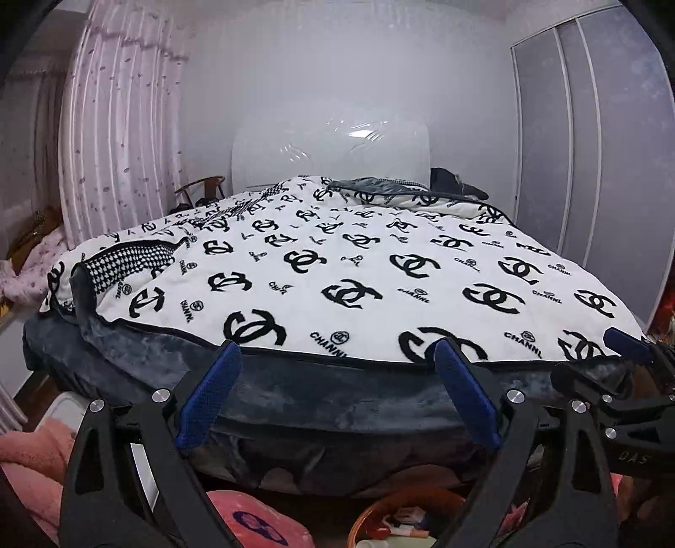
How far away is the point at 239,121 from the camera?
2.028 metres

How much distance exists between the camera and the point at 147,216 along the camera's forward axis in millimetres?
1670

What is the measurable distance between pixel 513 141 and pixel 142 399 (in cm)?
318.4

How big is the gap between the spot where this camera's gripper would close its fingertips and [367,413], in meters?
0.185

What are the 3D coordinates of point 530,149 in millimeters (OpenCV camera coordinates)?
(1933, -1268, 1881)

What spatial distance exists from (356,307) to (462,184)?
2188 millimetres

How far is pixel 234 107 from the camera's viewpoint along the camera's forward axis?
196.4 cm

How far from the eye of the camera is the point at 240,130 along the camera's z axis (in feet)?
6.723

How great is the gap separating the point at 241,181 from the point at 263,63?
122.9 centimetres

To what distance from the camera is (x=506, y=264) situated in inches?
21.19

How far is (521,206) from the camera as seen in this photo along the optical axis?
7.269 ft

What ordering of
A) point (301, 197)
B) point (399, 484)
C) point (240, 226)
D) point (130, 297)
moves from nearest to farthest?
1. point (399, 484)
2. point (130, 297)
3. point (240, 226)
4. point (301, 197)

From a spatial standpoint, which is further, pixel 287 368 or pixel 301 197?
pixel 301 197

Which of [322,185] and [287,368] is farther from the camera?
[322,185]

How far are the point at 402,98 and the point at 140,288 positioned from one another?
2429mm

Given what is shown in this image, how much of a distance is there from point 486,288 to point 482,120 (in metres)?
2.437

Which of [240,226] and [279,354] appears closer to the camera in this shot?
[279,354]

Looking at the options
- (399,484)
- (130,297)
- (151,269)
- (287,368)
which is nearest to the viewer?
(287,368)

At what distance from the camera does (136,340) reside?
326 millimetres

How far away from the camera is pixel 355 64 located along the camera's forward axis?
5.973 feet

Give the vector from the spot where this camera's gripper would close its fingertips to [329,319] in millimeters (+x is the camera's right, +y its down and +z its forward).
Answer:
(-15, 36, 267)

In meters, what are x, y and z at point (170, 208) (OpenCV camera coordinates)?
(-1.622, -0.627, 2.053)

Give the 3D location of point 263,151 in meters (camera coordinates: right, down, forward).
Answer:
(-0.688, -1.109, 2.101)

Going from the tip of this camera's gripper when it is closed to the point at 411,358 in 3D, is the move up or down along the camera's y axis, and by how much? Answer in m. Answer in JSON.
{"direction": "down", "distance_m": 0.074}

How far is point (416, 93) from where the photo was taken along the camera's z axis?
1.904 meters

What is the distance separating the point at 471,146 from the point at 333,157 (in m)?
1.367

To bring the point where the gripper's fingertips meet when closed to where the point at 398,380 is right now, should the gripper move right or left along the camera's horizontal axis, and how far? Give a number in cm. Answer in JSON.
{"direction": "right", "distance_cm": 7.1}
